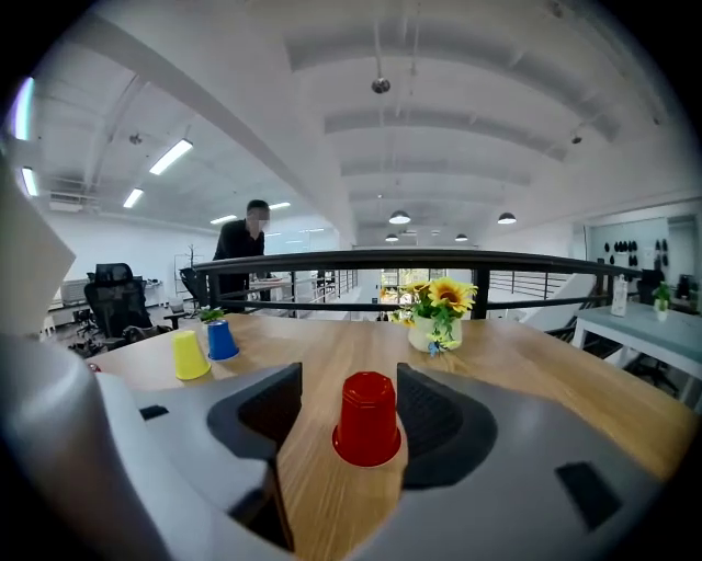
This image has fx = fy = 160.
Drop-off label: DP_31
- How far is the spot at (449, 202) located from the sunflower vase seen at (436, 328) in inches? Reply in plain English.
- ~248.1 in
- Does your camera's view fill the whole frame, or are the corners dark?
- The corners are dark, because the wide fisheye view leaves them black.
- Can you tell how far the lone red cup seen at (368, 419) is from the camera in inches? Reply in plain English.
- 4.5 in, roughly.
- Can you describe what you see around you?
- A red cup sits upside down between my gripper's jaws, with a yellow cup and a blue cup off to the left and a pot of sunflowers further back. Behind a black railing is a bright white room with office chairs, desks and hanging lamps. A person in dark clothes is standing on the left.
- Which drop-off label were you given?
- The drop-off label I was given is DP_31.
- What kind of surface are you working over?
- I'm working over a light wooden tabletop.
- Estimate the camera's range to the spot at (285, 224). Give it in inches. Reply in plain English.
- It's roughly 217.4 in from the lens.
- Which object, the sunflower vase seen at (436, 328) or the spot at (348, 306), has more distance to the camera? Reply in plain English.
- The spot at (348, 306) is more distant.
